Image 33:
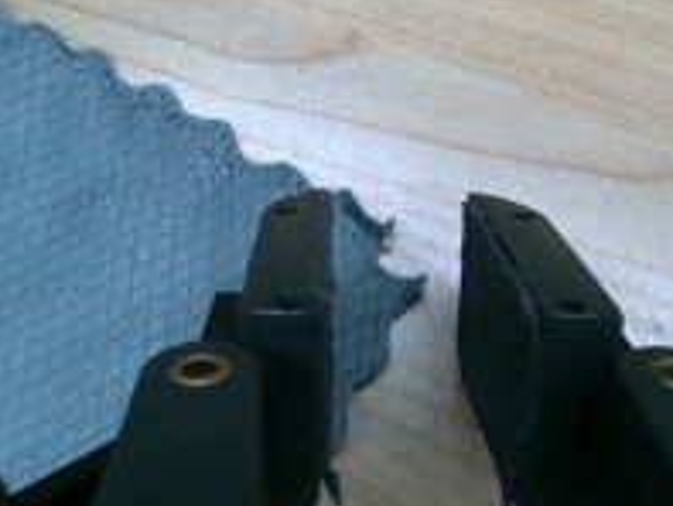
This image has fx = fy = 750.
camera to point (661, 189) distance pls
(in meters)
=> approx. 0.121 m
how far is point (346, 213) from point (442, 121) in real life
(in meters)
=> approx. 0.024 m
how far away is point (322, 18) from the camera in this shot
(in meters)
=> approx. 0.137 m
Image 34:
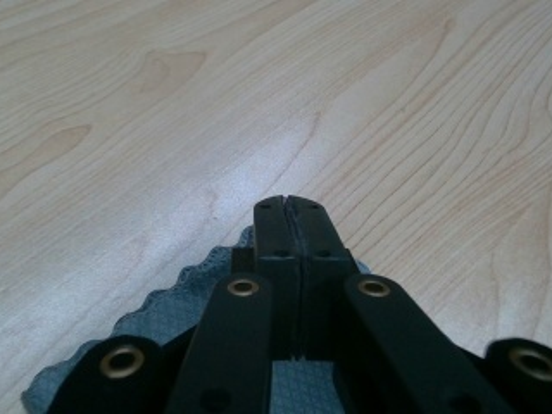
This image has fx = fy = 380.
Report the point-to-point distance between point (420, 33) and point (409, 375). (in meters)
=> approx. 0.211 m
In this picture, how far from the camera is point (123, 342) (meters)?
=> approx. 0.061 m
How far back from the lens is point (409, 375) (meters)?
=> approx. 0.054 m
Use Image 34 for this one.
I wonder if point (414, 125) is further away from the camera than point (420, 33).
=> no
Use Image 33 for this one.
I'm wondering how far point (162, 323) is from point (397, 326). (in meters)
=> approx. 0.037 m
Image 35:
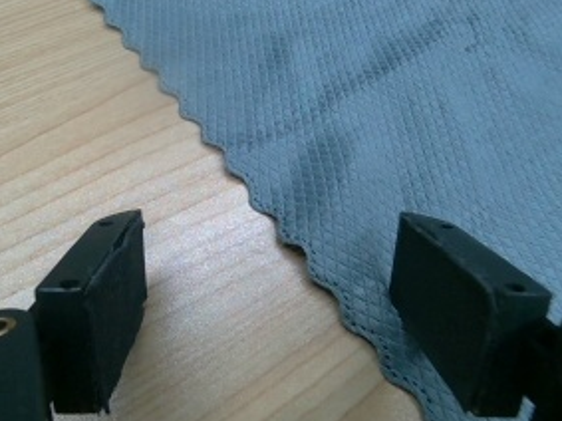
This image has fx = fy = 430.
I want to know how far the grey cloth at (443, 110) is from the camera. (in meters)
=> approx. 0.146 m
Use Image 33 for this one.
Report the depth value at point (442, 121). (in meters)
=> approx. 0.128 m
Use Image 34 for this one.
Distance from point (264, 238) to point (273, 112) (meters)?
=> approx. 0.098 m
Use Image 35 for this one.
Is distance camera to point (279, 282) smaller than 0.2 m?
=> yes
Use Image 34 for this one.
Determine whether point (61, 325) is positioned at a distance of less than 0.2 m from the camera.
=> yes
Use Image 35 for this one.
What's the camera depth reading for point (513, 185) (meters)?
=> approx. 0.133 m
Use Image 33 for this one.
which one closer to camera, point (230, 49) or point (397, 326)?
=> point (397, 326)
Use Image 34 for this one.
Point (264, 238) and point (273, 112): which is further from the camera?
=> point (273, 112)
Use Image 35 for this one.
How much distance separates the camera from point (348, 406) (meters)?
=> approx. 0.096 m
